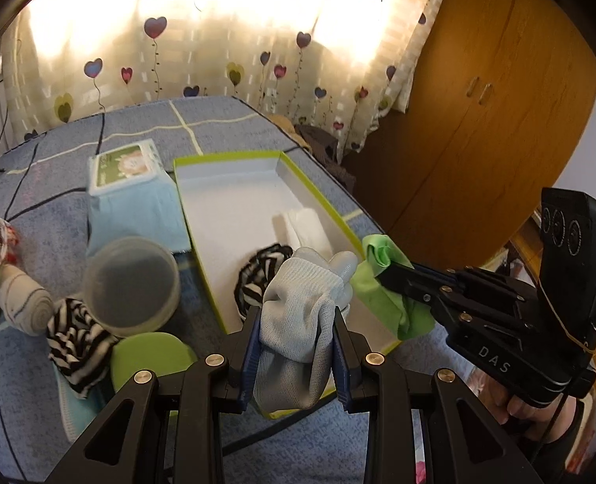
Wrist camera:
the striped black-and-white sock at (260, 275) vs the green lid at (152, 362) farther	The striped black-and-white sock.
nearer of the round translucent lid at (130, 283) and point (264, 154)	The round translucent lid at (130, 283).
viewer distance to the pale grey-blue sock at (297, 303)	0.102 metres.
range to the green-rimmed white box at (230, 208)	0.268 metres.
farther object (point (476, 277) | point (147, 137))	Point (147, 137).
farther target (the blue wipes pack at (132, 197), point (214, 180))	Point (214, 180).
